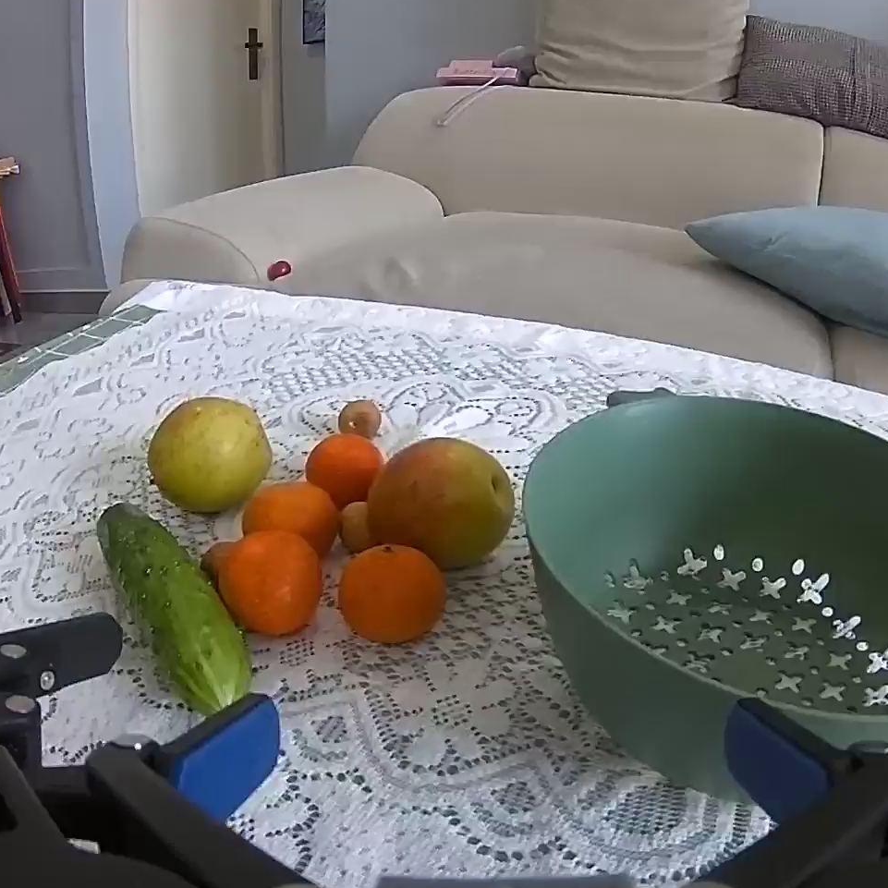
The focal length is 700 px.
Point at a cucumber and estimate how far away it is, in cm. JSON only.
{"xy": [174, 609], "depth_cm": 25.4}
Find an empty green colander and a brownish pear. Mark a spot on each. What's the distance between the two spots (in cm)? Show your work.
Empty green colander: at (774, 563), depth: about 33.0 cm
Brownish pear: at (442, 503), depth: about 30.3 cm
Difference across the image: about 16.5 cm
Depth difference = 33.0 - 30.3 = 2.7 cm
Distance = sqrt(difference across the image^2 + depth difference^2) = sqrt(16.5^2 + 2.7^2) = 16.7 cm
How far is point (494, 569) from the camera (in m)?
0.340
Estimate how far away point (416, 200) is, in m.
1.261
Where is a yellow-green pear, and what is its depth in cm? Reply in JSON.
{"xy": [208, 454], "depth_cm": 34.2}
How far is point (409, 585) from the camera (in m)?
0.283
